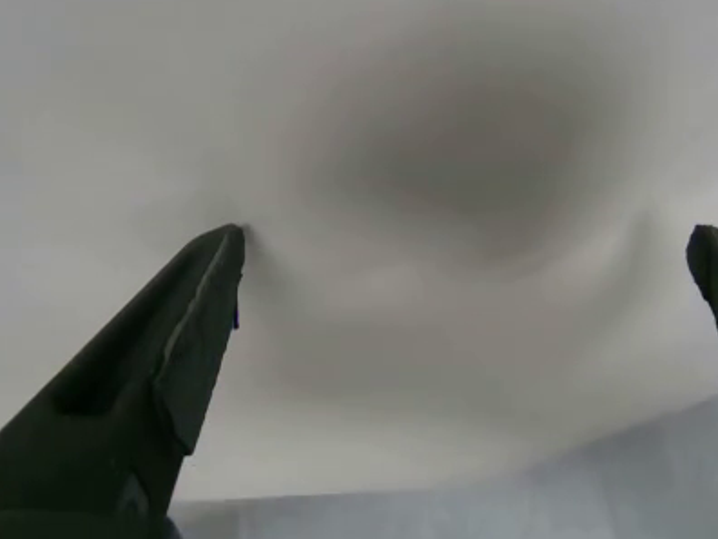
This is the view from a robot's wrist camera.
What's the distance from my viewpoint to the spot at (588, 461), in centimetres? It's about 67.8 centimetres away.
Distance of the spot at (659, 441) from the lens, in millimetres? 636 millimetres or so.
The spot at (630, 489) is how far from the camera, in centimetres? Approximately 64.3 centimetres.
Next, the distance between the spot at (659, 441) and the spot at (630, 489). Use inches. They're about 2.5 inches apart.
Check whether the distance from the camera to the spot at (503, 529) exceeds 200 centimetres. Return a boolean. false
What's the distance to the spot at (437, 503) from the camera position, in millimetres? Depth: 779 millimetres.
